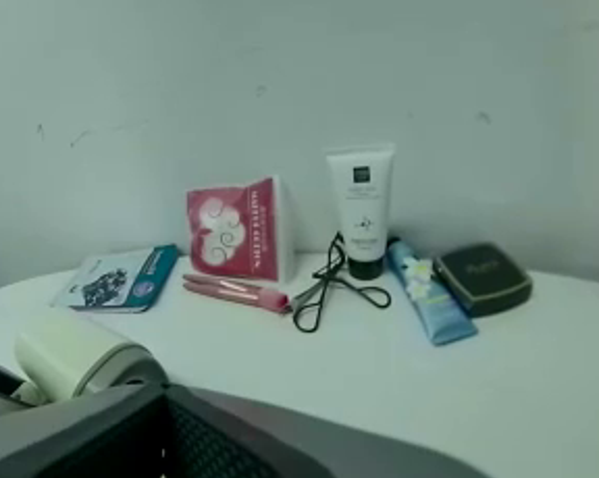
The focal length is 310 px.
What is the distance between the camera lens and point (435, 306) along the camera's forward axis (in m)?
0.25

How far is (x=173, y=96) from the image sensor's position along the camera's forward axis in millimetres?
280

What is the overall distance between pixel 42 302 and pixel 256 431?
1.277 ft

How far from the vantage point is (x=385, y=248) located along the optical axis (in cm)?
30.8

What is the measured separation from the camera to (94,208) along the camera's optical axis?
14.46 inches

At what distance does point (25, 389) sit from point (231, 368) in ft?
0.51

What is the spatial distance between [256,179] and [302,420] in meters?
0.25

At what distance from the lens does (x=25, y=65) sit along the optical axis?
0.27 metres

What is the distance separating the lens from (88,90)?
0.927 ft

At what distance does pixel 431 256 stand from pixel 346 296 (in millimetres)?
93

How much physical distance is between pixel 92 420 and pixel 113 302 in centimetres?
26.4

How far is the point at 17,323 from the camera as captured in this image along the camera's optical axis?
0.27 m

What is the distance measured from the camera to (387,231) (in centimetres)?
31.4

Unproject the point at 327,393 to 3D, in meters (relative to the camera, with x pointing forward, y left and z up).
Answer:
(0.210, -0.024, -0.102)

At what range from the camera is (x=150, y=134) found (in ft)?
0.99

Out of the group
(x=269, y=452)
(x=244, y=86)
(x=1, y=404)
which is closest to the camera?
(x=269, y=452)

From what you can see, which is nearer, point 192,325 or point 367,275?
point 192,325

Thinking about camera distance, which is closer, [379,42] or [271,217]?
[379,42]

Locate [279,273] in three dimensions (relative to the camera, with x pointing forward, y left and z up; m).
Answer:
(0.308, 0.018, -0.033)

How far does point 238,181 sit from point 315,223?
3.44 inches

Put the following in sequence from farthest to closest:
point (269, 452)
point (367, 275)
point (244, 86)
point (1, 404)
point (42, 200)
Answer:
point (42, 200)
point (367, 275)
point (244, 86)
point (1, 404)
point (269, 452)

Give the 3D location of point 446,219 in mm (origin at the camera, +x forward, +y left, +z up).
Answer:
(299, -132, 17)

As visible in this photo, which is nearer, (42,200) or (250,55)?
(250,55)
